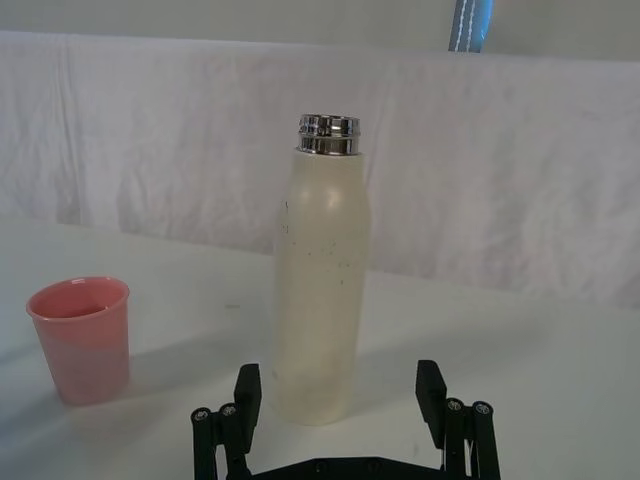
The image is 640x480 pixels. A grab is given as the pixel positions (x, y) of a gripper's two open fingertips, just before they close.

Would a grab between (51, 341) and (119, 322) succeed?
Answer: No

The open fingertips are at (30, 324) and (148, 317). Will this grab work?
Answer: Yes

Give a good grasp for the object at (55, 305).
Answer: [[15, 345], [147, 315]]

